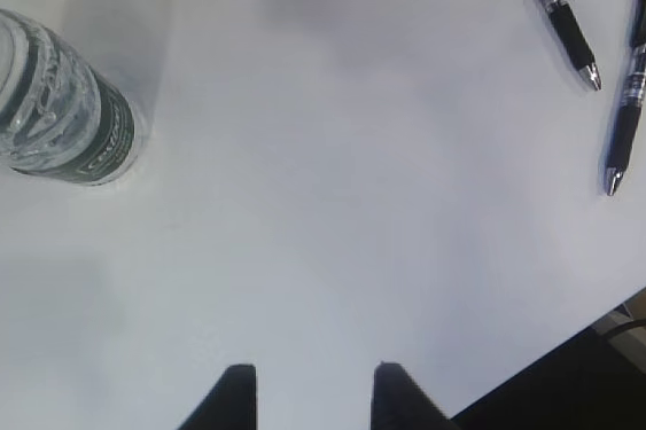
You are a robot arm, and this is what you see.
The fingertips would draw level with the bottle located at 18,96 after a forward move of 5 inches.
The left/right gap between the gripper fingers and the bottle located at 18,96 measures 4 inches to the left.
